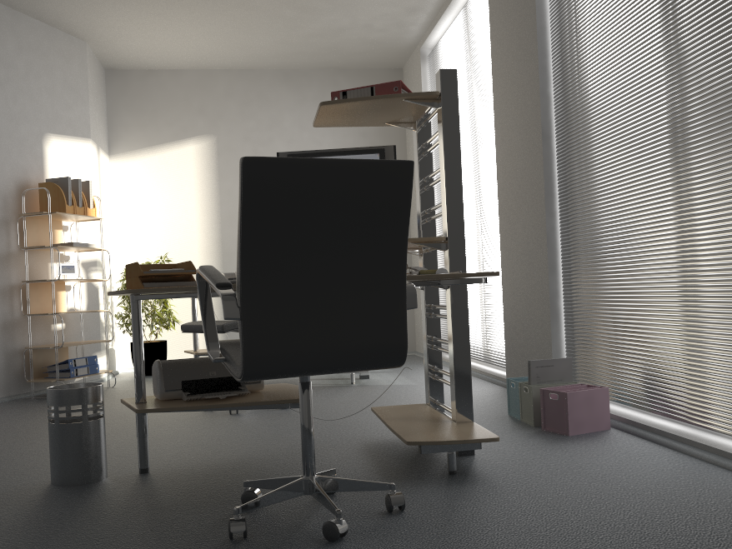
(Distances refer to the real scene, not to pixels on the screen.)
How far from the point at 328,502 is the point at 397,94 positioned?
166 centimetres

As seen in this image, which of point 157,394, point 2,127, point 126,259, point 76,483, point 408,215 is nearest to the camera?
point 408,215

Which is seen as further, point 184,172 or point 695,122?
point 184,172

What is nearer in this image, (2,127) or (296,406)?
(296,406)

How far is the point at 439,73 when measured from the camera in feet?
9.84

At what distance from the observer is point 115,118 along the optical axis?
7328 mm

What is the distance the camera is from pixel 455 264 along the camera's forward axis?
2984 millimetres

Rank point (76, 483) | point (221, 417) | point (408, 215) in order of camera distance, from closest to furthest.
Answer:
point (408, 215) → point (76, 483) → point (221, 417)

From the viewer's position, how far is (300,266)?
2.01 meters

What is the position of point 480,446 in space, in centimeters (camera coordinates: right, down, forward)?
(42, 63, 270)

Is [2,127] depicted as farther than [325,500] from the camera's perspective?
Yes

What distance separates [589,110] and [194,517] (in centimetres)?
271

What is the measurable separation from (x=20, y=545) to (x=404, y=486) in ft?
4.00

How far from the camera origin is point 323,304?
2.05m

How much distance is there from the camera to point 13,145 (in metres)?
5.65

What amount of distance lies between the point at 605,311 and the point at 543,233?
0.73 metres

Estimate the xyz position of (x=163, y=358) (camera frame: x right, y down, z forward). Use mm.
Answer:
(-1869, 779, 6803)

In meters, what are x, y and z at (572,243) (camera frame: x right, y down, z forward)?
(1.12, -0.17, 4.01)

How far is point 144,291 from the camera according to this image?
8.60 feet

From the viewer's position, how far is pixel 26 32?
5856mm

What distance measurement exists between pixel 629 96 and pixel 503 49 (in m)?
1.54

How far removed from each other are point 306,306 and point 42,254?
4.55 m

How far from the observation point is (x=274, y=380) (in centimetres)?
594
